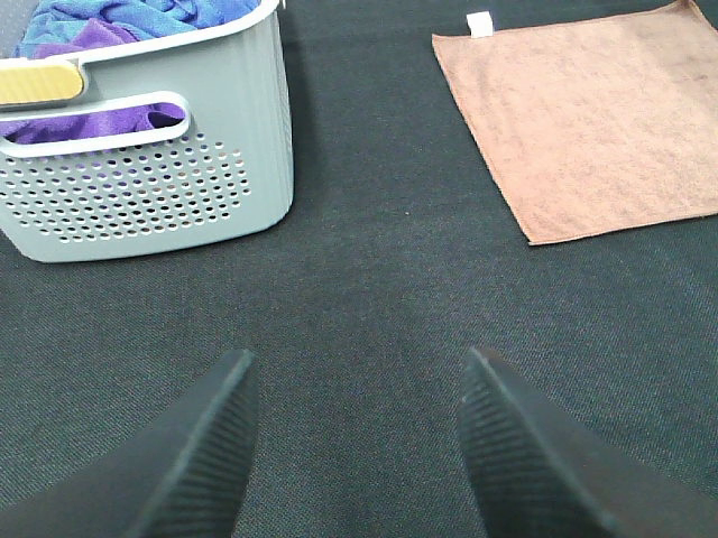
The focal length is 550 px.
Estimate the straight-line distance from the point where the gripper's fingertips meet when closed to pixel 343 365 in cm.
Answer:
28.0

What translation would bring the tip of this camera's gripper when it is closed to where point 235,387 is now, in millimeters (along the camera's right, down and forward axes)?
(-23, -4, -14)

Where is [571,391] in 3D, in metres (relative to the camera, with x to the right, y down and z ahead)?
(0.146, 0.100, 0.379)

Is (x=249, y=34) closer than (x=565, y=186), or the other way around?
(x=249, y=34)

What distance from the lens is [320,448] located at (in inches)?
14.07

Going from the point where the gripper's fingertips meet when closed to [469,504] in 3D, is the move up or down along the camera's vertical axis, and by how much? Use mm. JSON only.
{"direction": "down", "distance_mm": 124}

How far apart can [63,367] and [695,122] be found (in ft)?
1.997

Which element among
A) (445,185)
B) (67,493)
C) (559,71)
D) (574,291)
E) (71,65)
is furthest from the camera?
(559,71)

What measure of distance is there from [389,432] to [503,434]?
0.278 m

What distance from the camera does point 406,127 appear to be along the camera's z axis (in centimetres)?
56.7

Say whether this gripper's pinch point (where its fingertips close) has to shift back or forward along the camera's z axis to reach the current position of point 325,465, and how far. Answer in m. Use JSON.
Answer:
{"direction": "forward", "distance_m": 0.230}

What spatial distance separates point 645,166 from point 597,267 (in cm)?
14.0

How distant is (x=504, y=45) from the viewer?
2.165 feet

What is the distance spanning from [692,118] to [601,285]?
25.3 centimetres

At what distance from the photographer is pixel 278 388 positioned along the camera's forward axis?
1.263 ft

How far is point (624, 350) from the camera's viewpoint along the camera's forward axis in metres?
0.399

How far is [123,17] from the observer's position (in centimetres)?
50.4

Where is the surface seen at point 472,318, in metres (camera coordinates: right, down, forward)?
(0.087, 0.056, 0.418)

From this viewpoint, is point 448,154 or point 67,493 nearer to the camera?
point 67,493

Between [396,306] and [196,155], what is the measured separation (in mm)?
184

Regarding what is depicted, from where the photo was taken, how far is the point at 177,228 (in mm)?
438

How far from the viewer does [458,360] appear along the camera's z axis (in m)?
0.396

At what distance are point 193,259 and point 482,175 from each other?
27.2cm

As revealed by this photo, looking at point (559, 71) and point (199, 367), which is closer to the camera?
point (199, 367)

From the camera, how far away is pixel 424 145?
21.60 inches

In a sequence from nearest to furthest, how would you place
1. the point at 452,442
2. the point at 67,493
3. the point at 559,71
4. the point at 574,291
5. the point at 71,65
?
the point at 67,493 → the point at 71,65 → the point at 452,442 → the point at 574,291 → the point at 559,71

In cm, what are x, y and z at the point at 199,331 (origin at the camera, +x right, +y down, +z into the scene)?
(-11.8, 6.5, 41.6)
